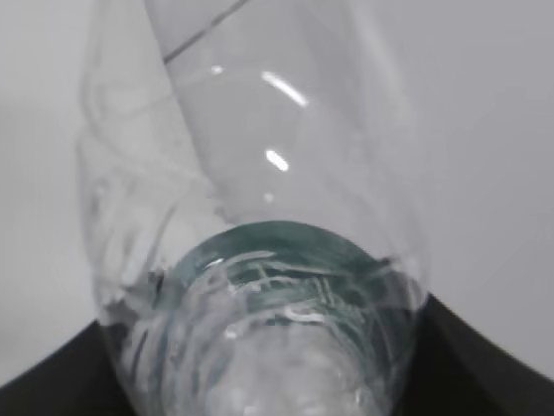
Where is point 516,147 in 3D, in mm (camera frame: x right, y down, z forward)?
(164, -41, 334)

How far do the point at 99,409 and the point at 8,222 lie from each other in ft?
0.678

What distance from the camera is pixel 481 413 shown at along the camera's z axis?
2.74 inches

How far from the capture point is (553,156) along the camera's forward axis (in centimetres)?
32.2

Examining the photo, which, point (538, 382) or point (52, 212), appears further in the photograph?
point (52, 212)

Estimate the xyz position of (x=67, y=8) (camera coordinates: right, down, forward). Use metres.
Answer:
(-0.168, -0.160, 0.389)

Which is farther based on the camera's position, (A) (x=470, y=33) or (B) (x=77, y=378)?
(A) (x=470, y=33)

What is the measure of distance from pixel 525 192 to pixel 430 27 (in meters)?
0.145

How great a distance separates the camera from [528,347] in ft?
1.054

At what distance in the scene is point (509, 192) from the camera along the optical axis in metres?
0.335

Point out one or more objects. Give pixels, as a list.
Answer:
- bottle (256, 204)

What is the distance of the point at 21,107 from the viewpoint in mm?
297

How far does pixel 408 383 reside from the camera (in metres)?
0.102

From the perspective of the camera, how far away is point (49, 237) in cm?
26.9

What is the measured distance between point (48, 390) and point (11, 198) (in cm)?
21.8

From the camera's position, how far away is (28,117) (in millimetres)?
298

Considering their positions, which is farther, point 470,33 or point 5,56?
point 470,33
